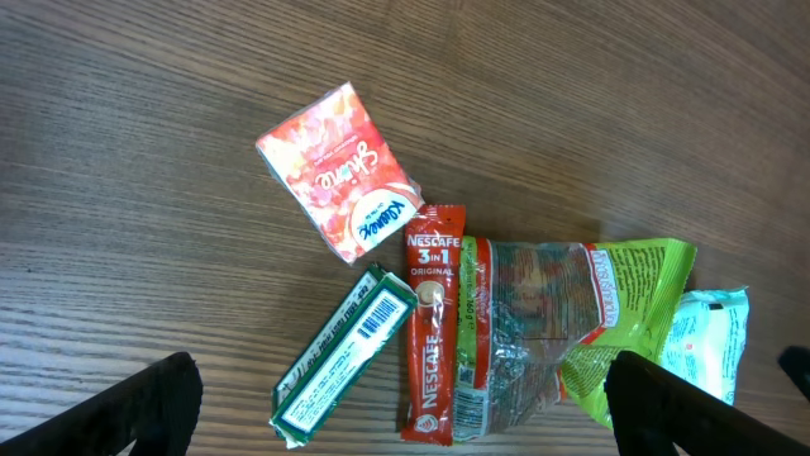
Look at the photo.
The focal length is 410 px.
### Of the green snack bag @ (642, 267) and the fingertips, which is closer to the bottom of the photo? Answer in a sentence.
The fingertips are nearer the bottom of the photo than the green snack bag @ (642, 267).

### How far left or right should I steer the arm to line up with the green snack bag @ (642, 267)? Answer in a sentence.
With respect to the gripper tips, the lateral displacement of the green snack bag @ (642, 267) is 15 cm to the right.

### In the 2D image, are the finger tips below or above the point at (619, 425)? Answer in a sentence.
The finger tips appear above the point at (619, 425) in the 2D image.

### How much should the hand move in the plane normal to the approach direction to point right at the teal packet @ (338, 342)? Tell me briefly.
Shift 3 cm to the left and 7 cm down.

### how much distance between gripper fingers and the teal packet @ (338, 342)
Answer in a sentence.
The gap from the gripper tips to the teal packet @ (338, 342) is around 12 cm.

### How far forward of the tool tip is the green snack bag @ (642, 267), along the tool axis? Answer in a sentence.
The approach-axis offset between the TCP and the green snack bag @ (642, 267) is 15 cm.

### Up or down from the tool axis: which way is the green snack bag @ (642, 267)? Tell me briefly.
The gripper should go down.

